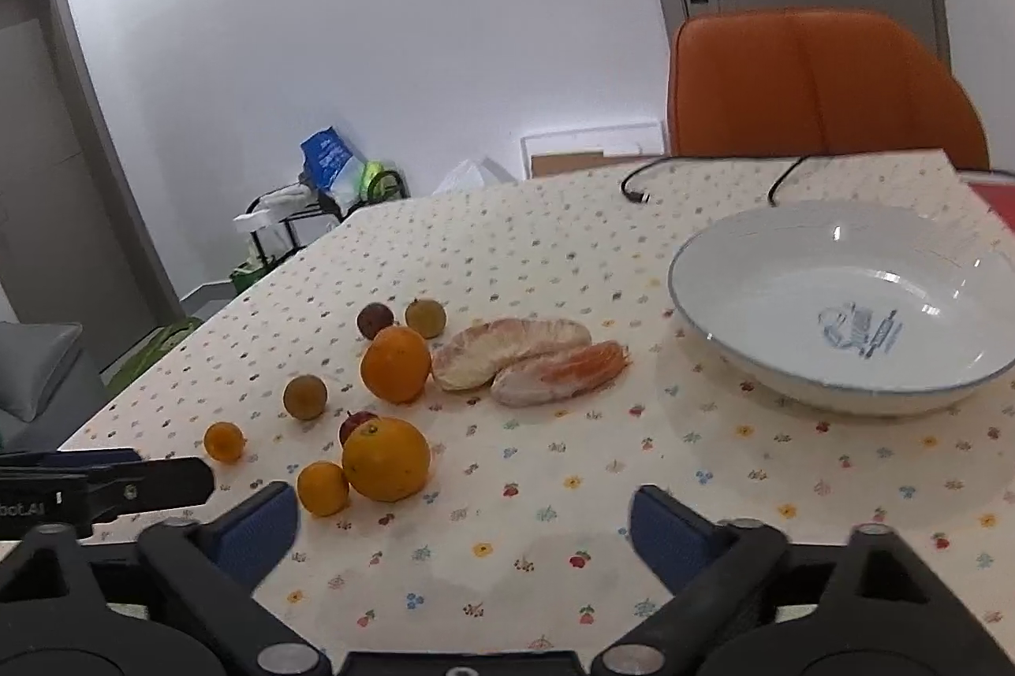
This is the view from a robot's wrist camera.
Which is further into the scene, the cloth seen at <509, 552> or the large orange seen at <395, 360>? the large orange
I'd like to know the width of the large orange seen at <395, 360>. A rough figure will do. about 4 cm
